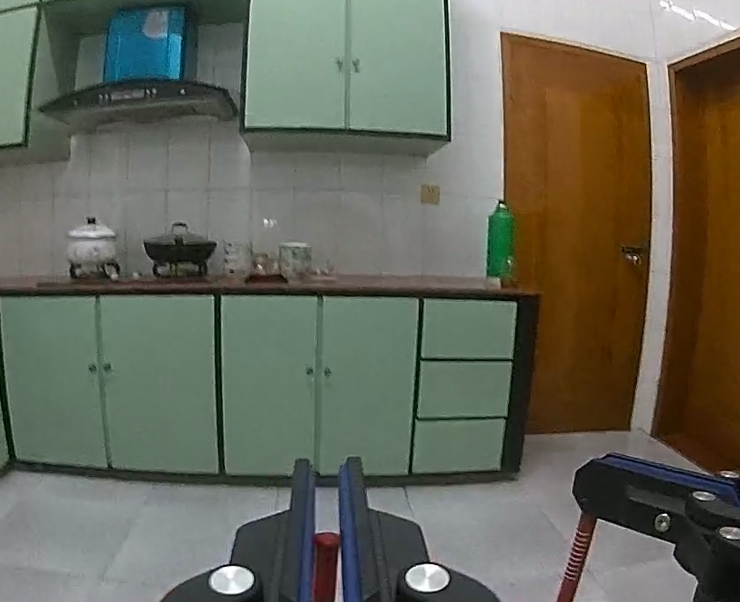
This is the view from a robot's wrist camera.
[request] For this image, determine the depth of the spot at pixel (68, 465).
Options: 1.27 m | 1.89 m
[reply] 1.89 m
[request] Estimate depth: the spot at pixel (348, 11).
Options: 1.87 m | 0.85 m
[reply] 1.87 m
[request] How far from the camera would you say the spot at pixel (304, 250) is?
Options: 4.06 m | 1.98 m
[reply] 1.98 m
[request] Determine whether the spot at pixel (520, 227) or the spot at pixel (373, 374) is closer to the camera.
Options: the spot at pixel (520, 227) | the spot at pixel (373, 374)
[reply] the spot at pixel (373, 374)
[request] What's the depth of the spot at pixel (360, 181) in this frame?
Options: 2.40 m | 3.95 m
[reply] 2.40 m
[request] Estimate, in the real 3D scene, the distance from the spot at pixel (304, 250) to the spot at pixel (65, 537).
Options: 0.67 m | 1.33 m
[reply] 1.33 m
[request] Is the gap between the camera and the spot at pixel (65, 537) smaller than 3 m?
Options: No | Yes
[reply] Yes
